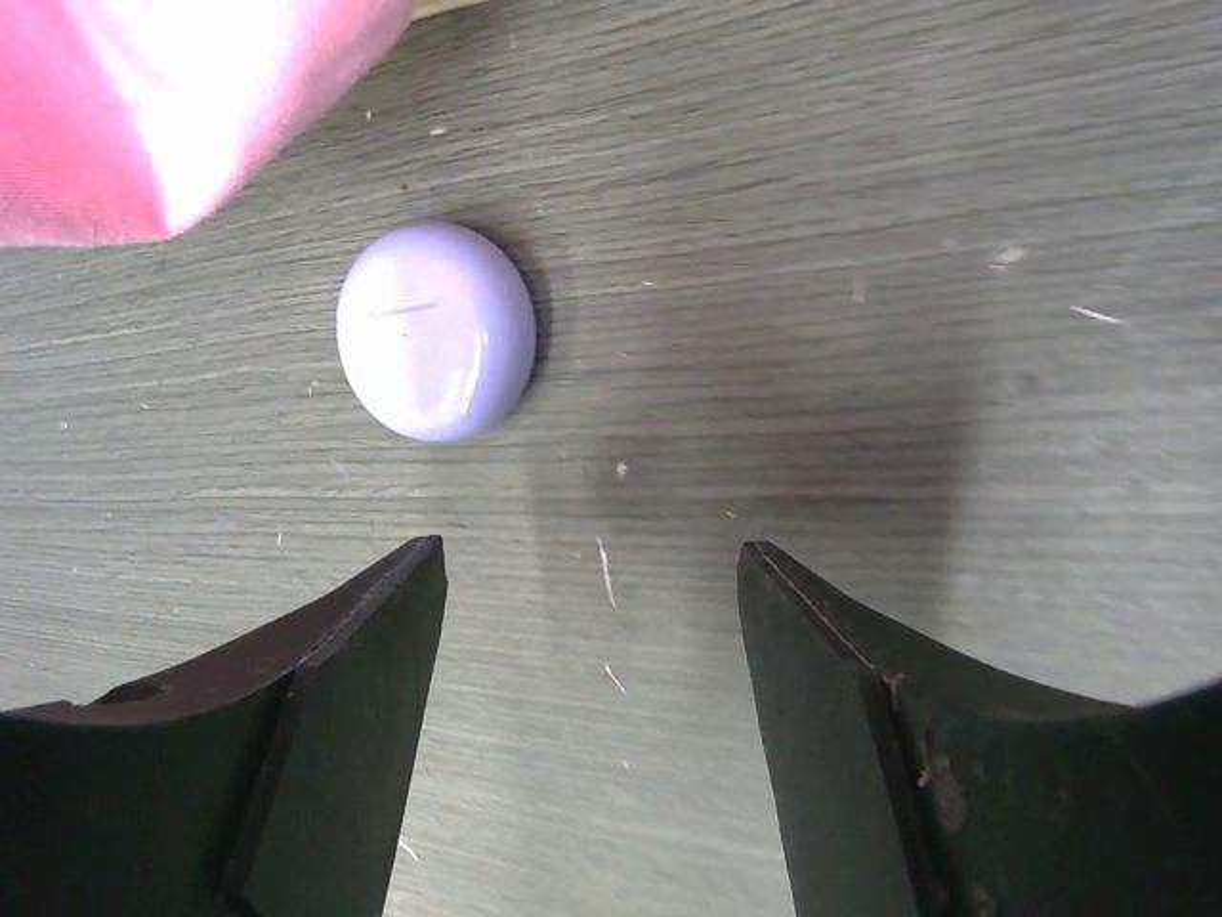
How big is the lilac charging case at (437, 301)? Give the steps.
Physical size: about 4.8 cm
Edges: (437, 222), (437, 442)
Apparent size = 442 - 222 = 220 px
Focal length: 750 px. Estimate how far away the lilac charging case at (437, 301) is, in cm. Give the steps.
Depth = focal length * physical size / apparent size = 750 * 4.8 / 220 = 16.4 cm
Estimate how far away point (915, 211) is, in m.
0.14
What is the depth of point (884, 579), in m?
0.15
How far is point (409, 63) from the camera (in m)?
0.17
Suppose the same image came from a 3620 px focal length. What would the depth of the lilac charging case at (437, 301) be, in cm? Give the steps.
Depth = focal length * physical size / apparent size = 3620 * 4.8 / 220 = 79.0 cm
